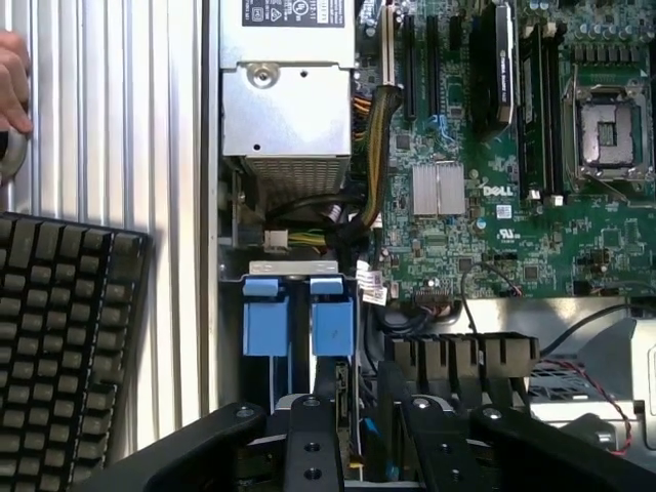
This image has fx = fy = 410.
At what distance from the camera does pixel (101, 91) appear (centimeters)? 36.5
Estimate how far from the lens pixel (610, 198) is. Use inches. 14.0
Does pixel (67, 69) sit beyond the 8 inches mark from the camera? yes
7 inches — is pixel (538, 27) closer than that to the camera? no
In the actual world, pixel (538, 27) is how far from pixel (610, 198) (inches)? 6.3
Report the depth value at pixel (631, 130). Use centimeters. 35.6
